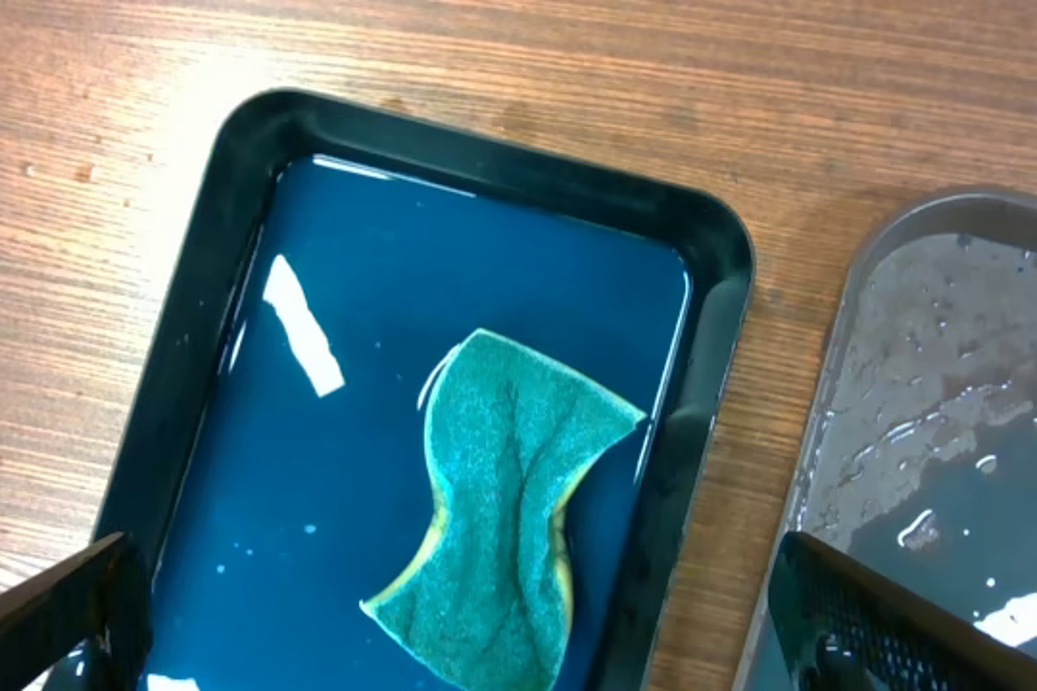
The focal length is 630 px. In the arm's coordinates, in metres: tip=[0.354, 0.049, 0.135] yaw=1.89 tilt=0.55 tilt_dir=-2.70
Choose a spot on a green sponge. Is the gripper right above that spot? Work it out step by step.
Green sponge: pixel (523, 419)
Spot straight below the gripper: (486, 479)
Offset right in the image ≈ 0.013 m
Offset up in the image ≈ 0.020 m
Image right, in the arm's axes = (cos(yaw), sin(yaw)) = (cos(1.89), sin(1.89)) = (-0.314, 0.949)
Image up, in the arm's axes = (-sin(yaw), cos(yaw)) = (-0.949, -0.314)
Move = offset right × image right + offset up × image up = 0.013 × (-0.314, 0.949) + 0.020 × (-0.949, -0.314) = (-0.023, 0.006) m
New position = tip + move = (0.354, 0.049) + (-0.023, 0.006) = (0.331, 0.055) m
Length of the move = √((-0.023)² + 0.006²) = 0.024 m
Lined up (within 0.02 m)? 0.024 ≥ 0.02, so no
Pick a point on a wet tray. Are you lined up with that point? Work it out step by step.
Wet tray: pixel (398, 240)
Spot straight below the gripper: (486, 479)
Offset right in the image ≈ -0.036 m
Offset up in the image ≈ 0.089 m
Image right, in the arm's axes = (cos(yaw), sin(yaw)) = (cos(1.89), sin(1.89)) = (-0.314, 0.949)
Image up, in the arm's axes = (-sin(yaw), cos(yaw)) = (-0.949, -0.314)
Move = offset right × image right + offset up × image up = -0.036 × (-0.314, 0.949) + 0.089 × (-0.949, -0.314) = (-0.073, -0.062) m
New position = tip + move = (0.354, 0.049) + (-0.073, -0.062) = (0.281, -0.013) m
Length of the move = √((-0.073)² + (-0.062)²) = 0.096 m
Lined up (within 0.02 m)? 0.096 ≥ 0.02, so no
